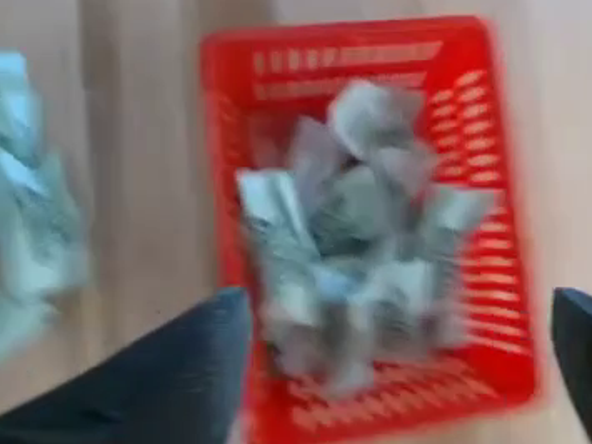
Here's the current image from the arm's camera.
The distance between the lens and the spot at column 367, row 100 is 0.224 m.
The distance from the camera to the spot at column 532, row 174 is 0.262 m.
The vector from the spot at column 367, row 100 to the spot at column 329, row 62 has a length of 0.022 m.
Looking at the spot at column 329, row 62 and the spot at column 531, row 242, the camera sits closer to the spot at column 329, row 62.
